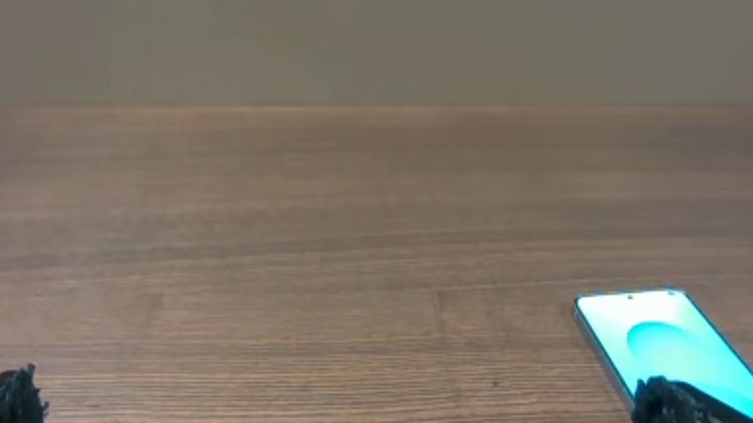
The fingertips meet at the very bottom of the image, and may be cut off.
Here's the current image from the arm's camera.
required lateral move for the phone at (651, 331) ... Right.
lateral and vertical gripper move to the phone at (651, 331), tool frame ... 16.4 cm right, 15.3 cm down.
